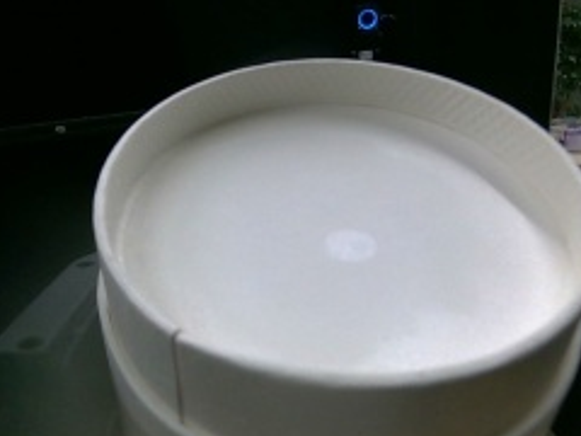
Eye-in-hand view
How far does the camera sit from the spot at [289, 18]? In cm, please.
About 141.8 centimetres

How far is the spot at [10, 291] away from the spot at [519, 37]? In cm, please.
About 132.3 centimetres

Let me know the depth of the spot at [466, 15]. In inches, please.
About 53.3 inches

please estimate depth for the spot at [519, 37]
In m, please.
About 1.300 metres

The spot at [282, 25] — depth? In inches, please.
About 55.5 inches

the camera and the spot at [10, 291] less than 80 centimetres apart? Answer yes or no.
No

